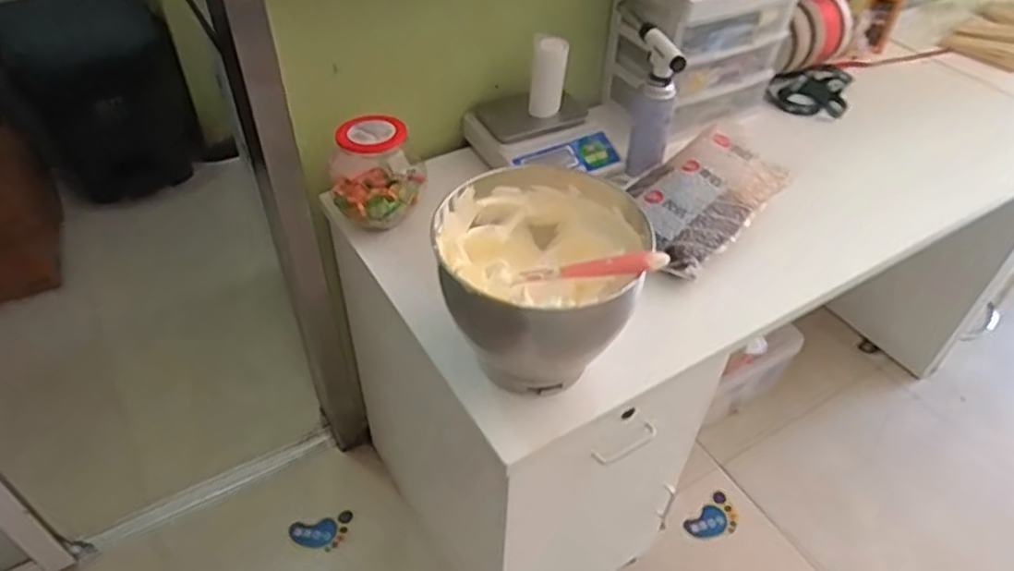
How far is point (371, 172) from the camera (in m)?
0.989
